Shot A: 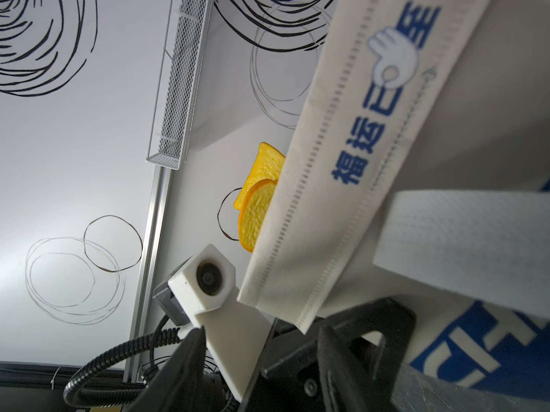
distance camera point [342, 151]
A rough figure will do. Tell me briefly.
Point [342, 151] is at a depth of 8 centimetres.
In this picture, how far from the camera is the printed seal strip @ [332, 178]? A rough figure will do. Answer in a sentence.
The scene depth at the printed seal strip @ [332, 178] is 8 centimetres.
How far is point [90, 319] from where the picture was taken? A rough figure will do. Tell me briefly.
In camera coordinates, point [90, 319] has a depth of 50 centimetres.
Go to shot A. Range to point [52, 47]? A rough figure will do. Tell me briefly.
Looking through the camera, point [52, 47] is about 36 centimetres away.
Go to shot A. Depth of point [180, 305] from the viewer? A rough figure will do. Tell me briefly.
Point [180, 305] is at a depth of 14 centimetres.
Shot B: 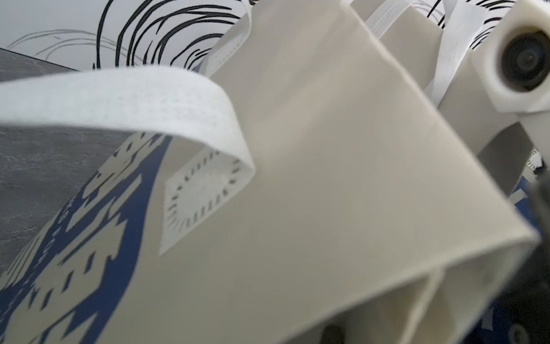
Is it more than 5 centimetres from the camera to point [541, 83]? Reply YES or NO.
YES.
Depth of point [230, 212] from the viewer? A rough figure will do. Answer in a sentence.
From the look of it, point [230, 212] is 9 centimetres from the camera.
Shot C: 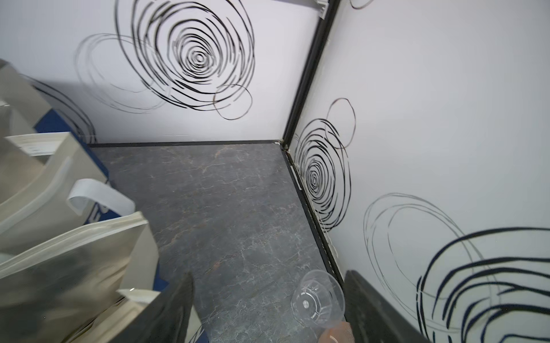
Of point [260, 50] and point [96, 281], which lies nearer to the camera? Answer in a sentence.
Of point [260, 50] and point [96, 281], the shallower in depth is point [96, 281].
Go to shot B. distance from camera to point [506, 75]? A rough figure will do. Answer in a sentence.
The estimated depth of point [506, 75] from the camera is 12 centimetres.
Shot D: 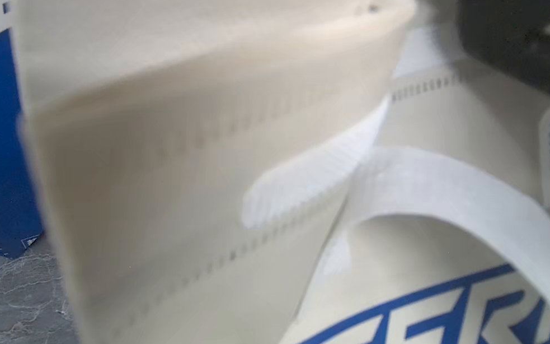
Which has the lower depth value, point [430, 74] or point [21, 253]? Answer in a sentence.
Comparing point [430, 74] and point [21, 253], the smaller distance from the camera belongs to point [430, 74].
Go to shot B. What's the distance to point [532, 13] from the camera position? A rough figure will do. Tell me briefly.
Measured from the camera, point [532, 13] is 10 centimetres away.
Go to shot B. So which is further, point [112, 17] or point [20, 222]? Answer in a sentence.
Between point [112, 17] and point [20, 222], the more distant from the lens is point [112, 17].
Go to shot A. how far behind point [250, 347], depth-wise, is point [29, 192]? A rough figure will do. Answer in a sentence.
The additional distance from the camera to point [29, 192], beyond point [250, 347], is 25 centimetres.
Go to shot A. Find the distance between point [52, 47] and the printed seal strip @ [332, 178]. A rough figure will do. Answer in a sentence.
The direct distance between point [52, 47] and the printed seal strip @ [332, 178] works out to 53 centimetres.
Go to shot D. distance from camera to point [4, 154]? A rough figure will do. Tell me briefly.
The camera's distance to point [4, 154] comes out to 21 centimetres.
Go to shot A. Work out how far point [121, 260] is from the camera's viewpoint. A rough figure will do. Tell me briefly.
Point [121, 260] sits 48 centimetres from the camera.
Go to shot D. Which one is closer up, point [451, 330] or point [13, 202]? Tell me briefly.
Depth-wise, of point [451, 330] and point [13, 202], the nearer is point [451, 330].
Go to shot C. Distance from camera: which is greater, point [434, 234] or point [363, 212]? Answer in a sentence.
Out of point [434, 234] and point [363, 212], the one further from the camera is point [363, 212].
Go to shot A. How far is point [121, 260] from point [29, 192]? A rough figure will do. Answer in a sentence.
In the real scene, point [121, 260] and point [29, 192] are separated by 20 centimetres, point to point.
